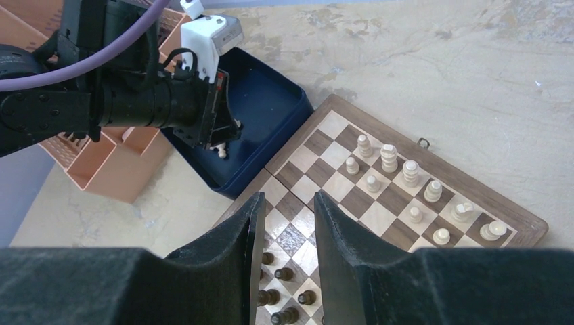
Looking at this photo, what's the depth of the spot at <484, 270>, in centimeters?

approx. 3.3 centimeters

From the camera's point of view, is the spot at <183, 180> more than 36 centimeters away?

yes

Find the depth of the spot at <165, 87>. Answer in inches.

approx. 12.2 inches

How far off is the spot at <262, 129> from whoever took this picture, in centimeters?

approx. 46.5 centimeters

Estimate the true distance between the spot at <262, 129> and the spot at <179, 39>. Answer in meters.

approx. 0.219 meters

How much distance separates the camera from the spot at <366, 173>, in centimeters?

approx. 36.0 centimeters

